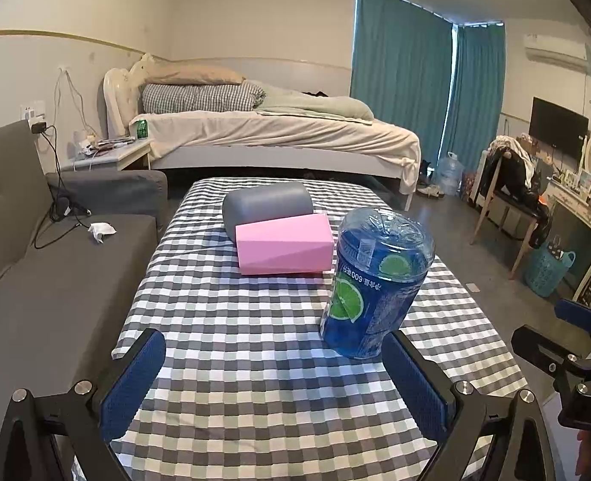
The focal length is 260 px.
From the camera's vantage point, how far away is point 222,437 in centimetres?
13.0

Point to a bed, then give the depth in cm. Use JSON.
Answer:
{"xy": [279, 139], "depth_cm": 154.3}

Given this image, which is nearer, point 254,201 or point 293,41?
point 254,201

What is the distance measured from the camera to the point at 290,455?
12.5 cm

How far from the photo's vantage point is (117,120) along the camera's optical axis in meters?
1.262

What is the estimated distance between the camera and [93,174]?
761mm

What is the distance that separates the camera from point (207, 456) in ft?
0.379

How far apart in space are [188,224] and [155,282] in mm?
135

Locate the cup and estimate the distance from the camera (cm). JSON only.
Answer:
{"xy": [375, 283], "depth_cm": 15.9}

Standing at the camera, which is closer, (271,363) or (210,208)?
(271,363)

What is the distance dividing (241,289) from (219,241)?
94 mm

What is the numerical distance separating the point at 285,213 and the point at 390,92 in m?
3.449

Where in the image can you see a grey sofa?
(5,263)

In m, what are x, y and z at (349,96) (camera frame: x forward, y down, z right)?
(2.855, -1.771, 0.690)

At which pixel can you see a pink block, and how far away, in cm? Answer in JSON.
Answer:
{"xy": [285, 244], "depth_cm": 26.0}

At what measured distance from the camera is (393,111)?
3.028 m

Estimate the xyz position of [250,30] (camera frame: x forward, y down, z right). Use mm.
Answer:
(2250, -2400, -444)

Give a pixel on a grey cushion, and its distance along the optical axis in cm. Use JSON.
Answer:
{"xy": [268, 206], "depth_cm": 30.8}

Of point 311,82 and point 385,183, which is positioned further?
point 311,82

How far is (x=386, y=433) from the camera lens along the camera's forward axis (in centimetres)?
14.1

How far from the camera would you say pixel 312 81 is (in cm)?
269.5

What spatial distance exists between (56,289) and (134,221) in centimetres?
38.1

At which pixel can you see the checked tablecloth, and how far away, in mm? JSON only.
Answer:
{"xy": [249, 349], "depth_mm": 198}
